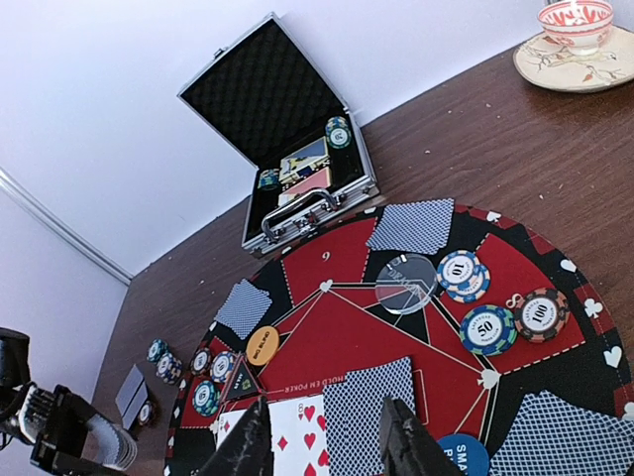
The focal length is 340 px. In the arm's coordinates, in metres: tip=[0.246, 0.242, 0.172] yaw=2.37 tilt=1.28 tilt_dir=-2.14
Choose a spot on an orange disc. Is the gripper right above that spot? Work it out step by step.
Orange disc: at (263, 346)
Going straight down, the gripper lands at: (459, 452)
Error right in the image ≈ -0.190 m
Error up in the image ≈ 0.145 m
Image right, in the arm's axes = (cos(yaw), sin(yaw)) = (cos(2.37), sin(2.37)) = (-0.717, 0.697)
Image up, in the arm's axes = (-sin(yaw), cos(yaw)) = (-0.697, -0.717)
Move = error right * image right + error up * image up = -0.190 * (-0.717, 0.697) + 0.145 * (-0.697, -0.717) = (0.035, -0.236) m
Target = tip + move = (0.246, 0.242) + (0.035, -0.236) = (0.281, 0.006) m
Length of the move = sqrt(0.035^2 + (-0.236)^2) = 0.239 m
Lined up (within 0.02 m)? 0.239 >= 0.02, so no
